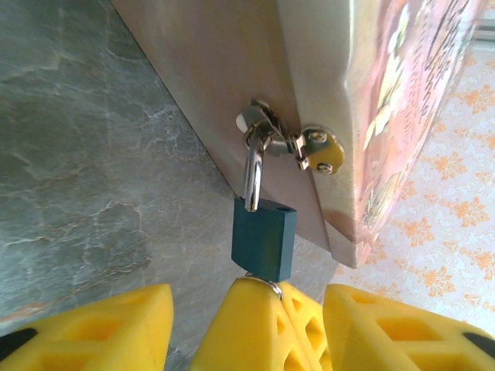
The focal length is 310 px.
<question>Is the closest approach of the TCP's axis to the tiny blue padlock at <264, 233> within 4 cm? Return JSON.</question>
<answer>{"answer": true}</answer>
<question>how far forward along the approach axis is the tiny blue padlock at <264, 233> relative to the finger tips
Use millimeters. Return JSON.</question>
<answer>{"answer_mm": 14}</answer>
